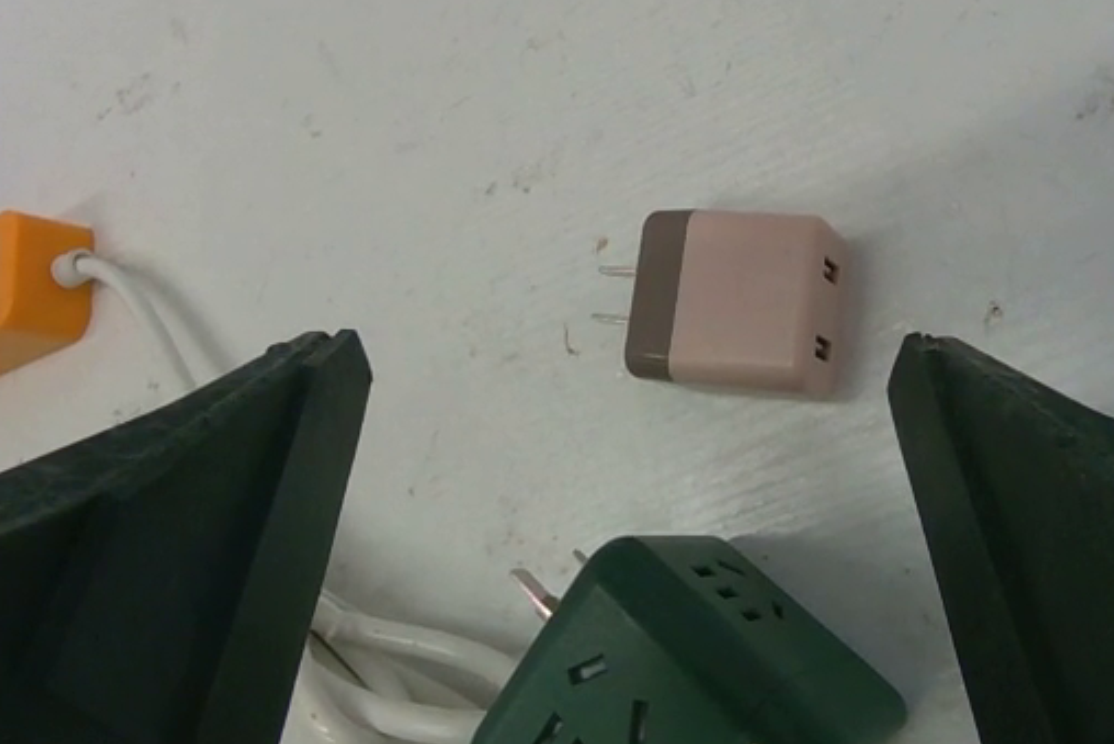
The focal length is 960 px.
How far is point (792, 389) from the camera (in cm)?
21.2
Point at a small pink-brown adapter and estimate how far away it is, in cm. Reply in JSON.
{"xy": [737, 279], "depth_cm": 21.7}
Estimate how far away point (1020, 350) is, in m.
0.209
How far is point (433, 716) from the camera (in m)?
0.239
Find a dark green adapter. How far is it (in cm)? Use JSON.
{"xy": [680, 670], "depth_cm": 16.7}
